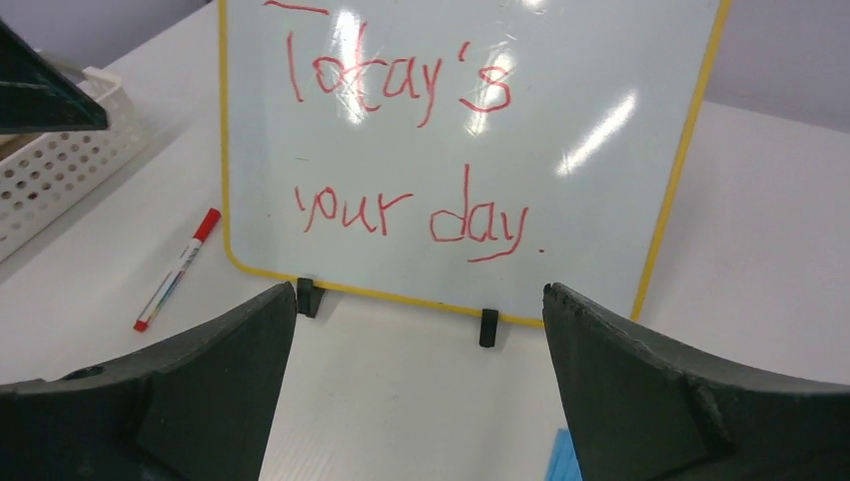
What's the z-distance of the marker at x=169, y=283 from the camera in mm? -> The camera is separated from the marker at x=169, y=283 by 405 mm.
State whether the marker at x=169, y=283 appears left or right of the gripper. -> To bring the tool in line with the marker at x=169, y=283, nudge it left.
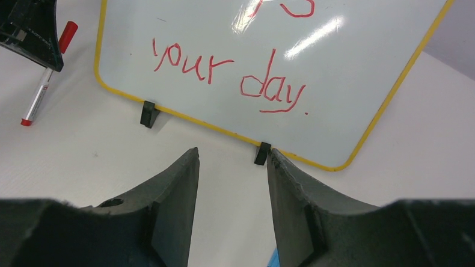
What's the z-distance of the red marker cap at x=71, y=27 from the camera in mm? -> The camera is separated from the red marker cap at x=71, y=27 by 327 mm.
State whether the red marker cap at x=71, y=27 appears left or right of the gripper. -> To bring the tool in line with the red marker cap at x=71, y=27, nudge it left.
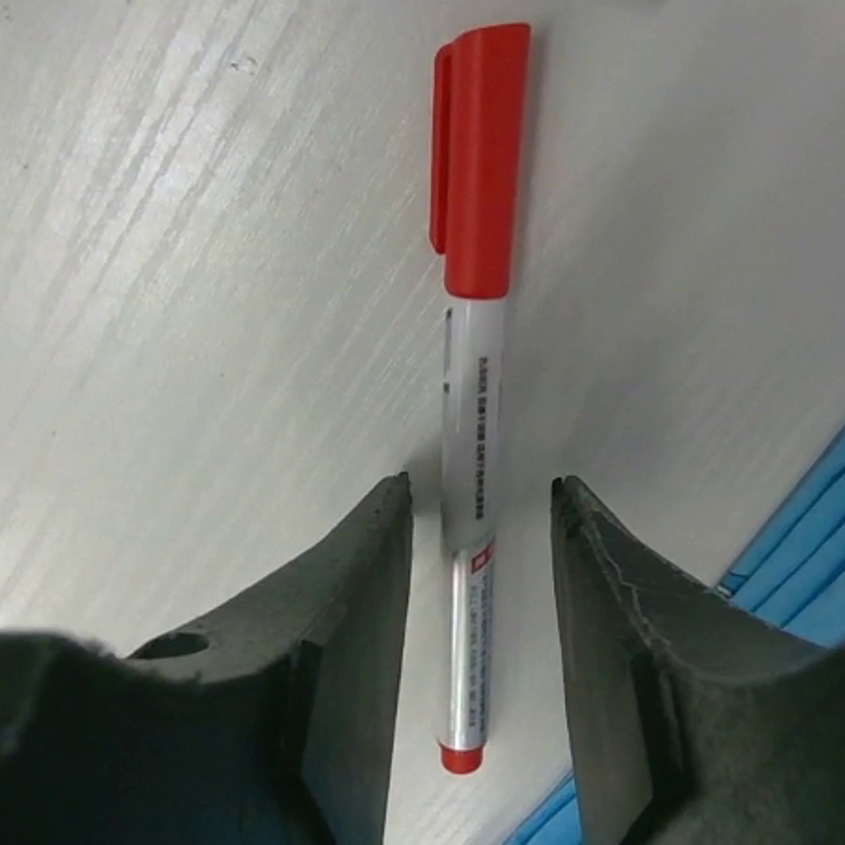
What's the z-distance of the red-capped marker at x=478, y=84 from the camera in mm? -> The camera is separated from the red-capped marker at x=478, y=84 by 123 mm.
